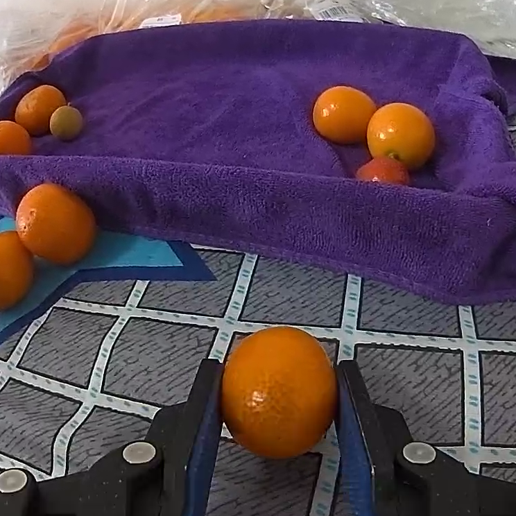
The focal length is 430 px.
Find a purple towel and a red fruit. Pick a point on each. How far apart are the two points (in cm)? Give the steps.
Purple towel: at (199, 143), depth ≈ 23.2 cm
Red fruit: at (380, 168), depth ≈ 16.8 cm
Offset across the image ≈ 9.1 cm
Depth offset = 23.2 - 16.8 = 6.4 cm
Straight-line distance = √(offset across the image² + depth offset²) = √(9.1² + 6.4²) = 11.1 cm
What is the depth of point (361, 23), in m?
0.276
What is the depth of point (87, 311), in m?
0.162
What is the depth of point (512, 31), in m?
0.307
